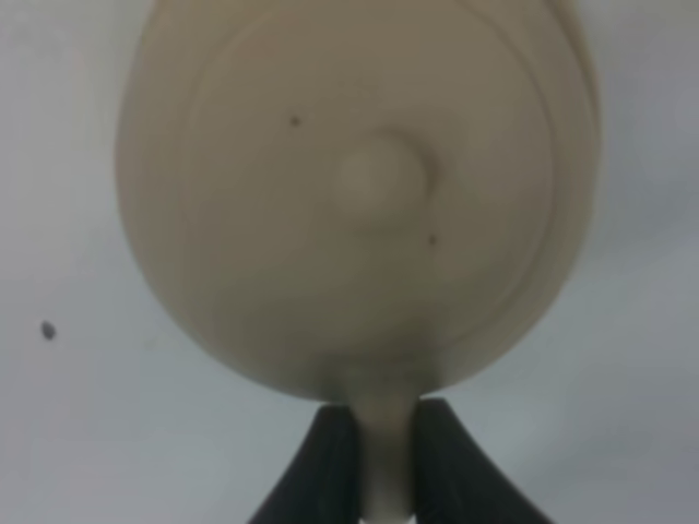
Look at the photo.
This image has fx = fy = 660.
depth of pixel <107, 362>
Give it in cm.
Depth: 17.8 cm.
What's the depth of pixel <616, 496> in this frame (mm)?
The camera is 211 mm from pixel <616, 496>.
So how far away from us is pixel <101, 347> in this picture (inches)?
That's 7.0 in.
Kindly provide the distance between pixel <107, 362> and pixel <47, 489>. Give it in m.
Approximately 0.043 m.
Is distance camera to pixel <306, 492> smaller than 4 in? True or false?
true
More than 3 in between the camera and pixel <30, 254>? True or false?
true
